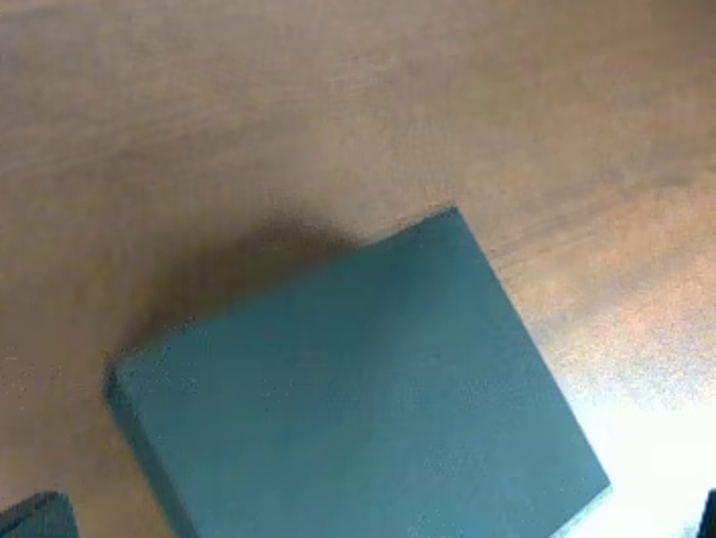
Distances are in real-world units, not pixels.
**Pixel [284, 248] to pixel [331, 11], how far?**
around 0.197 m

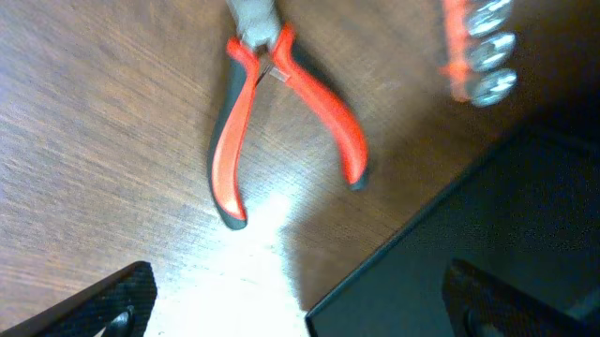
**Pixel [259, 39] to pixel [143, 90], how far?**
around 0.047 m

